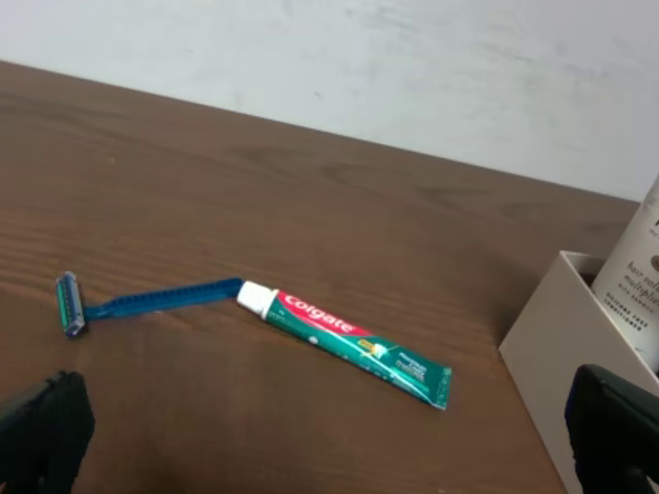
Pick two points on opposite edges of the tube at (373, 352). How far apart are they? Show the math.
Actual size ≈ 14.5 cm
Edges: (242, 287), (447, 390)
Size in the image = sqrt((447 - 242)^2 + (390 - 287)^2) = 229 px
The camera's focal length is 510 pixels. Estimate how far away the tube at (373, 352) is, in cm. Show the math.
Distance = focal length * actual size / size in the image = 510 * 14.5 / 229 = 32.3 cm
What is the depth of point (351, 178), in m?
0.536
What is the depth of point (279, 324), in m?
0.324
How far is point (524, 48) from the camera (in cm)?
56.2
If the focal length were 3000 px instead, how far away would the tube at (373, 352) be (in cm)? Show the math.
Distance = focal length * actual size / size in the image = 3000 * 14.5 / 229 = 190.0 cm
